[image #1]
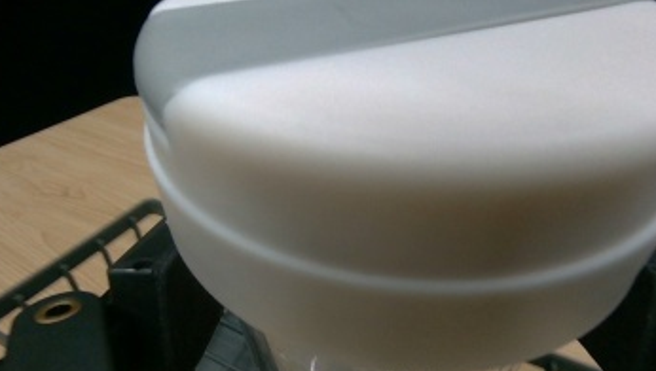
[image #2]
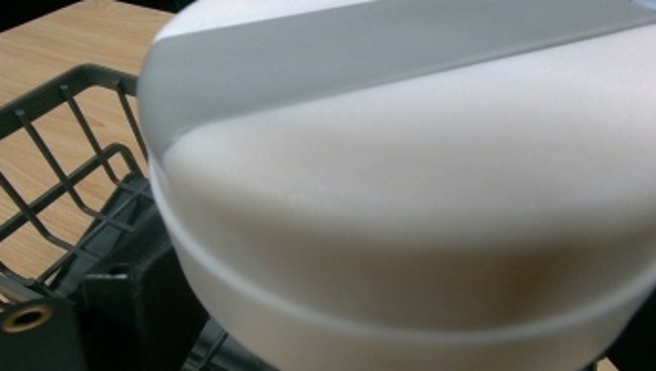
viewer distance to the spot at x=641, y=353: 7 cm
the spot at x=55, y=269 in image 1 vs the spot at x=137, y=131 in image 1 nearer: the spot at x=55, y=269 in image 1
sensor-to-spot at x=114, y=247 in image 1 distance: 34 cm
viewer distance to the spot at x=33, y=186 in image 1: 41 cm
